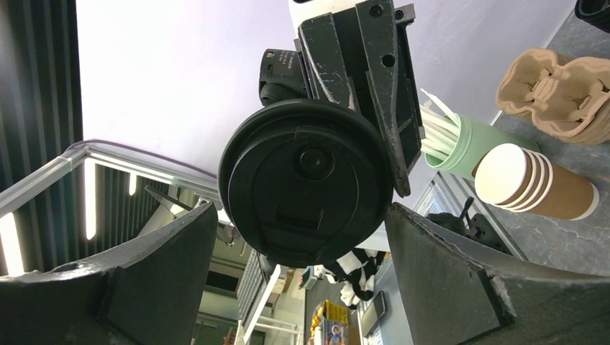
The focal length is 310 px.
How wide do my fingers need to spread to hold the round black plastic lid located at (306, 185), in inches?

3.2 inches

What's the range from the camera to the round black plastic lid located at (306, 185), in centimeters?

14.3 centimeters

